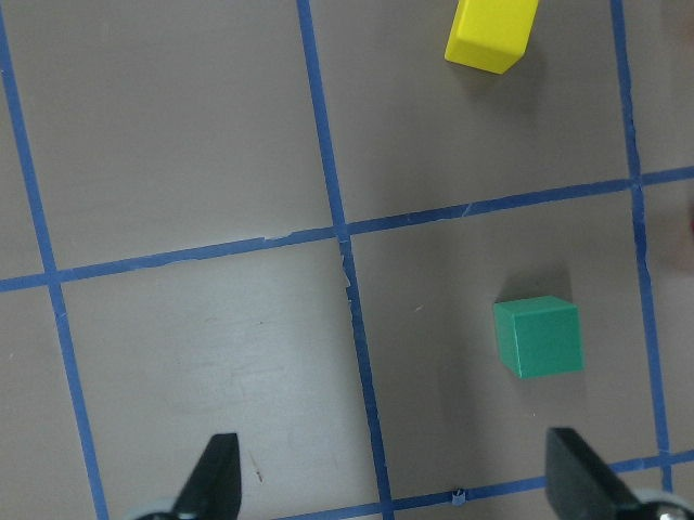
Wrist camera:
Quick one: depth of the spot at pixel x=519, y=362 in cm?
about 36.3 cm
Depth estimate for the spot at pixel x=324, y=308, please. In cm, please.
about 41.0 cm
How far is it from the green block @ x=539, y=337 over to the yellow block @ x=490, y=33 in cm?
about 21.6 cm
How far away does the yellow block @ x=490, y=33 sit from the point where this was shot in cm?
about 34.6 cm
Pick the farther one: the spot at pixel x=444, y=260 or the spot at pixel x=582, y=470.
the spot at pixel x=444, y=260
